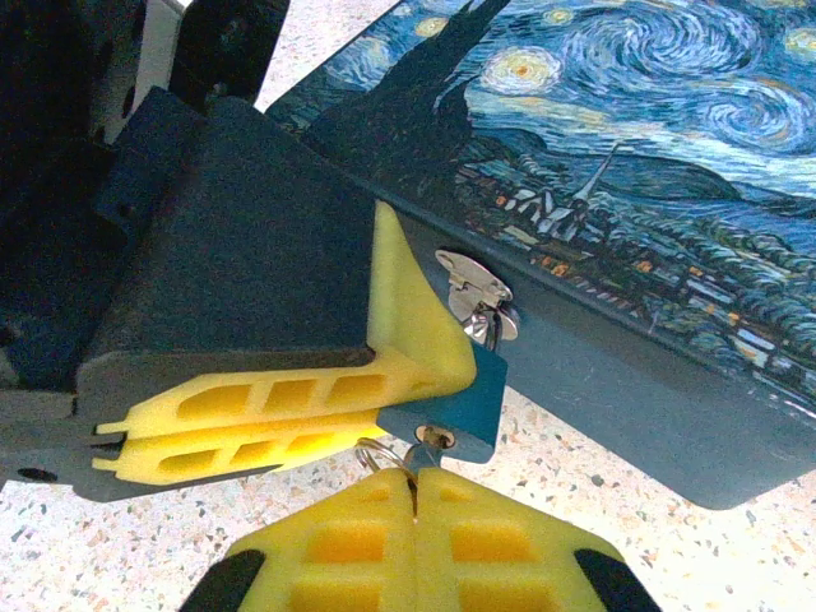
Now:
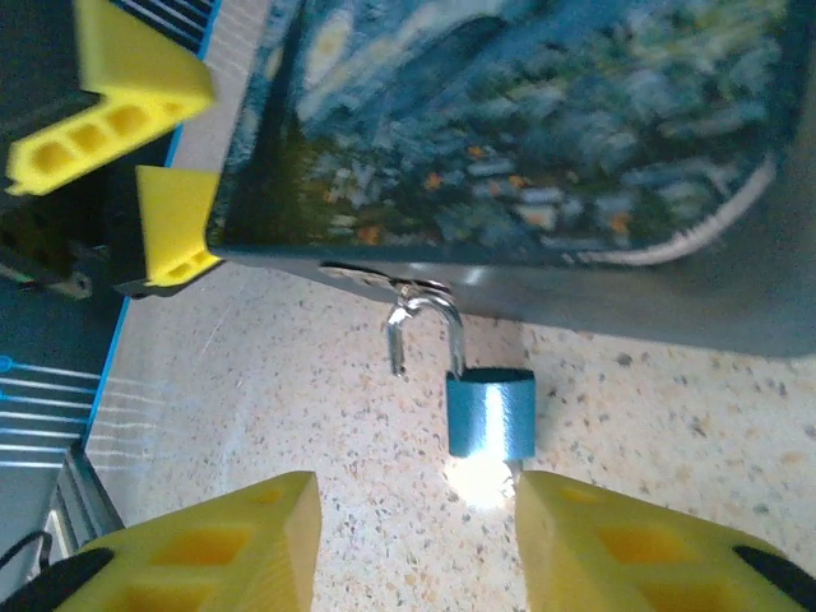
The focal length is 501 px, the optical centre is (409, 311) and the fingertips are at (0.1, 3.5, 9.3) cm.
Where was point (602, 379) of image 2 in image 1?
[573, 489]
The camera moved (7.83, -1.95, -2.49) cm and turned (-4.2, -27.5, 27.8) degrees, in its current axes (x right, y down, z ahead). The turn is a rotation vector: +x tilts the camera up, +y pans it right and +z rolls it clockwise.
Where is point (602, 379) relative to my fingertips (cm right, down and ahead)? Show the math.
Same point in image 1: (573, 489)
Lens distortion: small
Corrected for the turn = (573, 489) rotated by (4.2, 27.5, -27.8) degrees = (997, 306)
Disparity in x = 997 - 602 = 395 px
Pixels from centre = 997 - 409 = 588 px
Depth = (focal length * move right - pixels from centre * move ahead) / disparity = (501 * 7.83 - 588 * (-2.49)) / 395 = (3922.83 - (-1464.12)) / 395 = 5386.95 / 395 = 13.6 cm
Right of the camera = (x - centre x) * depth / focal length = (602 - 409) * 13.6 / 501 = 5.2 cm
Down from the camera = (y - centre y) * depth / focal length = (379 - 311) * 13.6 / 501 = 1.8 cm
Offset = (right, down, depth) - fingertips = (5.2, 1.8, 13.6) - (0.1, 3.5, 9.3) = (5.1, -1.7, 4.3) cm
If I closed now, would that point be between the fingertips? no
